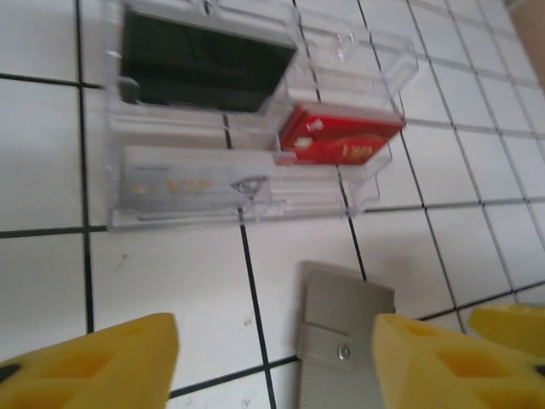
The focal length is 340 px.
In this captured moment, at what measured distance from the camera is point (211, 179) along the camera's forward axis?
0.199 m

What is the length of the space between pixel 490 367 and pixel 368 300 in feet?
0.642

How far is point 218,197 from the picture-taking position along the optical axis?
8.67 inches

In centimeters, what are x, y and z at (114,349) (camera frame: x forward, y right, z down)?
(7.0, -3.3, 3.0)

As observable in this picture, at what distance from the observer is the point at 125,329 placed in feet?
0.261

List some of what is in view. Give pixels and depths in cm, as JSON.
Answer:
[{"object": "silver card", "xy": [187, 179], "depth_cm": 19.2}]

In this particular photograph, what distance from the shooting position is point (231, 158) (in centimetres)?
19.0

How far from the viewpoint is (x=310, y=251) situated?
26.1cm

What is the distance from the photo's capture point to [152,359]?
0.076 meters

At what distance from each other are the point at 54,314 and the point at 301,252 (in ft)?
0.531

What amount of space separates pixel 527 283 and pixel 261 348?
331mm

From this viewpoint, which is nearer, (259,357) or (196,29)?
(196,29)

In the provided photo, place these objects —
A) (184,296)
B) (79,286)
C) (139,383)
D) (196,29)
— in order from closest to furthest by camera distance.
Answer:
(139,383)
(196,29)
(79,286)
(184,296)

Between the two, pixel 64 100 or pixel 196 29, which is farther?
pixel 64 100

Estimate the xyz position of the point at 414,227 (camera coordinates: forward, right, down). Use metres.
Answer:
(0.321, 0.137, 0.020)

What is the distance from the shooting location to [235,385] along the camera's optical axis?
205mm

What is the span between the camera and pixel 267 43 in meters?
0.173

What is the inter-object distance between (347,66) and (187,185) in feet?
0.803
